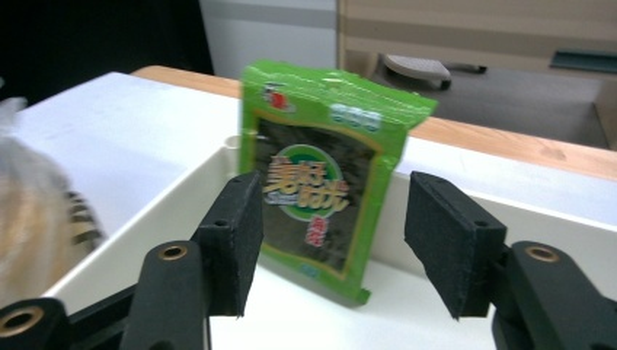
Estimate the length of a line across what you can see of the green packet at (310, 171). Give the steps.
Physical span ≈ 13.3 cm
Opposite edges: (279, 260), (345, 71)
Apparent span = √((345 − 279)² + (260 − 71)²) = 200 px
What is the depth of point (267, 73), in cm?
19.5
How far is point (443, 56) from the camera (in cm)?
125.0
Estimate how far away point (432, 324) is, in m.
0.202
